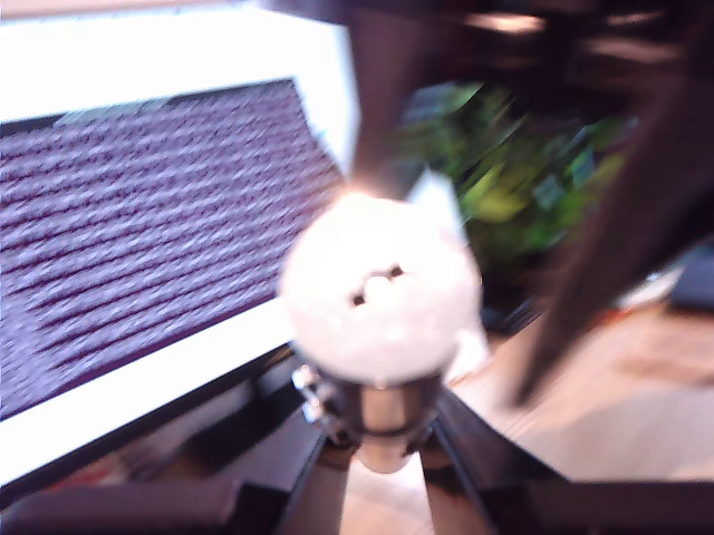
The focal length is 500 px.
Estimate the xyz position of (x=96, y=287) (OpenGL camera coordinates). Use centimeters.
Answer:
(-20.5, -0.7, -38.1)

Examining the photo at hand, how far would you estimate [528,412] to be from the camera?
0.521 metres

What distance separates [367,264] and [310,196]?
0.440 metres

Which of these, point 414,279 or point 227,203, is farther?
point 227,203

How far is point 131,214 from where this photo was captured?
39.5 cm

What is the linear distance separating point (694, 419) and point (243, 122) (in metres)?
0.489

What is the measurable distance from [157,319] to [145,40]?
0.222m

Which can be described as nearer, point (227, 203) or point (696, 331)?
point (227, 203)

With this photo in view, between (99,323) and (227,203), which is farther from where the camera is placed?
(227,203)

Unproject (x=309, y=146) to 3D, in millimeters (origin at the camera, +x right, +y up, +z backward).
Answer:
(-60, 130, -500)

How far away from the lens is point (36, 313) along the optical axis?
0.357 metres

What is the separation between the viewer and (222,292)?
44.5 centimetres

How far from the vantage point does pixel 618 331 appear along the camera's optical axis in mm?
640

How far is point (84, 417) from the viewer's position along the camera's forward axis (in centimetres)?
38.2

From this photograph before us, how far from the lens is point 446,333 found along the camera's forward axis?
6.8cm

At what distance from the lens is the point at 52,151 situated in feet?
1.187

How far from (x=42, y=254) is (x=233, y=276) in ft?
0.473

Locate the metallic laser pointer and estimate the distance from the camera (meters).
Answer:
(379, 323), 0.069 meters
